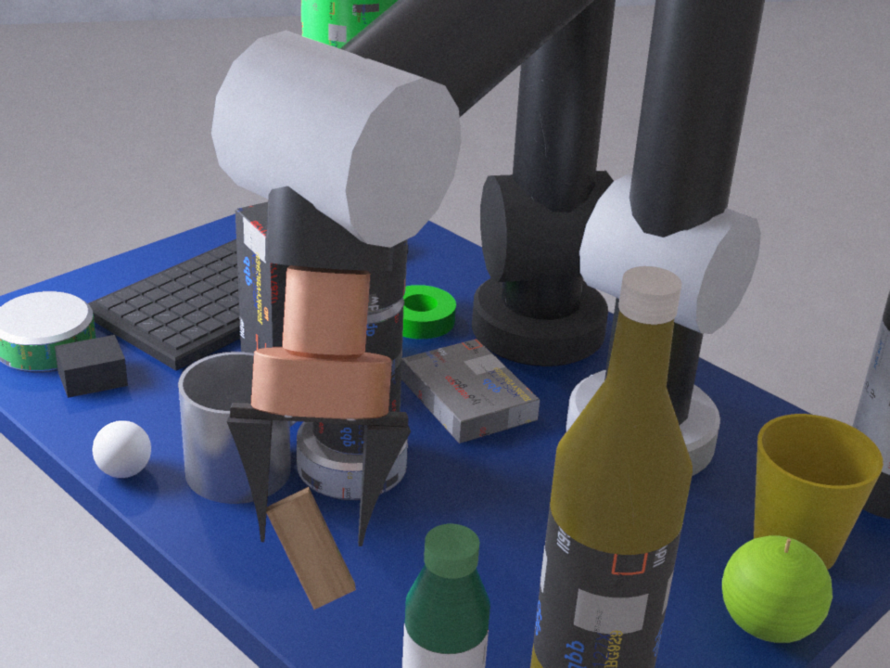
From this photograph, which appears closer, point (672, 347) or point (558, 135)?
point (672, 347)

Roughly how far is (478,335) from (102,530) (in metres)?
0.893

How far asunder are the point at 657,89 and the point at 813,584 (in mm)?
343

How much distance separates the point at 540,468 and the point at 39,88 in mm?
2591

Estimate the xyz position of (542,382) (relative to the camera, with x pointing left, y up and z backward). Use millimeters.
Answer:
(-85, -42, -1096)

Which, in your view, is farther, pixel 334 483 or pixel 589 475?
pixel 334 483

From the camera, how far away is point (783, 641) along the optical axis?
0.825 metres

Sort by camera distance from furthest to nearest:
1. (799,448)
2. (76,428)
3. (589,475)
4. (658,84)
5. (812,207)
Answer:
(812,207)
(76,428)
(799,448)
(658,84)
(589,475)

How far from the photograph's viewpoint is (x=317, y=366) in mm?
670

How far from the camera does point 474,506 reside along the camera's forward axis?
950mm

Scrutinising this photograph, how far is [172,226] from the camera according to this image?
8.558ft

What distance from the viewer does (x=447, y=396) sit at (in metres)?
1.032

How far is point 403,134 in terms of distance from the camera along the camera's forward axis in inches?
25.52

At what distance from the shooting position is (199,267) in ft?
3.955

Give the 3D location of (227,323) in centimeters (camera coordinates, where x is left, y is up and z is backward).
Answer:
(19.4, 1.0, -112.3)

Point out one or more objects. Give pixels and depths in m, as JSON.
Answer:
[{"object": "can", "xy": [42, 328], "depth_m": 1.065}, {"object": "bottle", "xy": [447, 604], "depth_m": 0.688}]

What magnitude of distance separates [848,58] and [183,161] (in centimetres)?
202.8

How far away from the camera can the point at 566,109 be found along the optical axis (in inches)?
40.03
